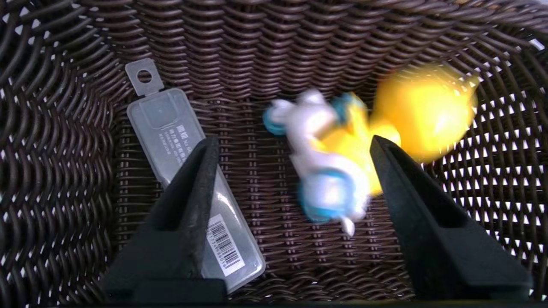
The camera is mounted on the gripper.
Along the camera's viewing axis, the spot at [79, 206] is 14.3 cm out.
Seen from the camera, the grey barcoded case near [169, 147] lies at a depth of 16.5 cm.
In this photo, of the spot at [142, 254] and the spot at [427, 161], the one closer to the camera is the spot at [142, 254].
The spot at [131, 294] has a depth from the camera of 6.1 cm.
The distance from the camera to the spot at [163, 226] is 7.8 cm.
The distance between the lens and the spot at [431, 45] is 16.6 cm.
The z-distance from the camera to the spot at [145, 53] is 15.7 cm.
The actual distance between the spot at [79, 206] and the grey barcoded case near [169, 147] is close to 5.5 cm.
